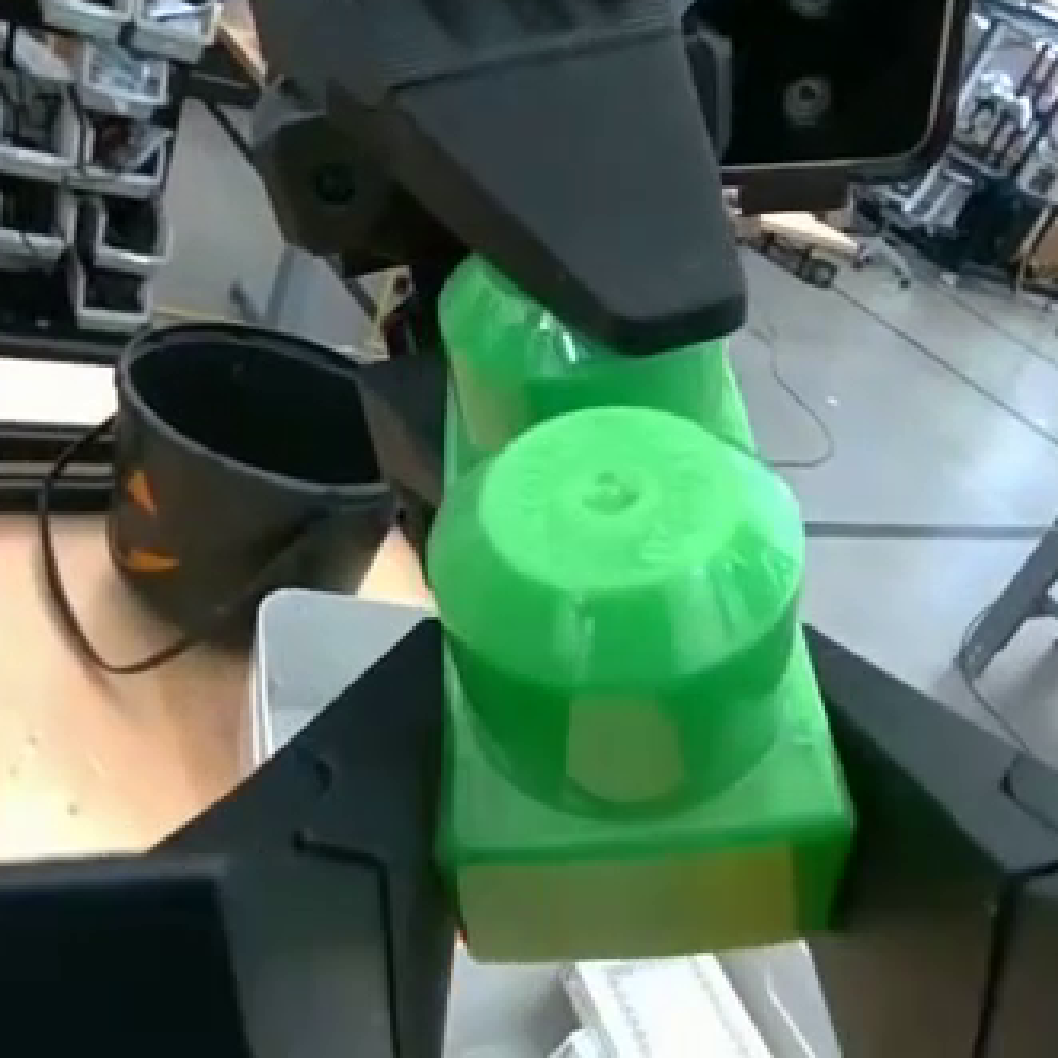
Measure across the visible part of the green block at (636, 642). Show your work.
Physical span: about 4.2 cm
Endpoints: (627, 409), (650, 952)
Span in the image = sqrt((650 - 627)^2 + (952 - 409)^2) = 543 px
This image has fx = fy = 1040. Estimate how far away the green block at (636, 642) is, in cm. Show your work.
Distance from the camera = focal length * physical span / span in the image = 1040 * 4.2 / 543 = 8.0 cm
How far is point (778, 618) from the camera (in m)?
0.068
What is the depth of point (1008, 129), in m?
5.948
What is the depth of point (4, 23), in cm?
193.9
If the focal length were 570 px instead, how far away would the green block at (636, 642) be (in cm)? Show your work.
Distance from the camera = focal length * physical span / span in the image = 570 * 4.2 / 543 = 4.4 cm
